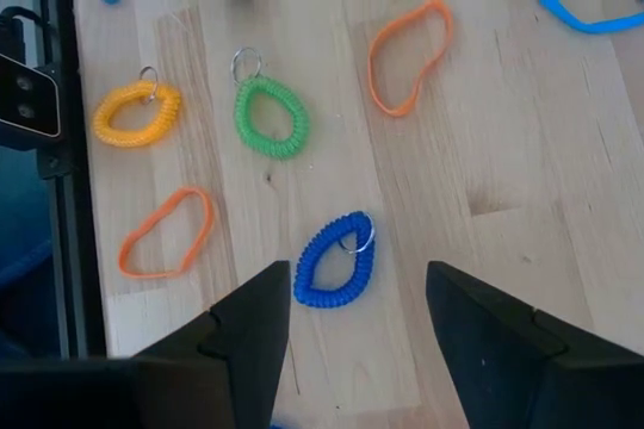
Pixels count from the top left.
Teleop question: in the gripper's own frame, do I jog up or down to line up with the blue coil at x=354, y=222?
down
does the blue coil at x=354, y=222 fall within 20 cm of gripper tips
yes
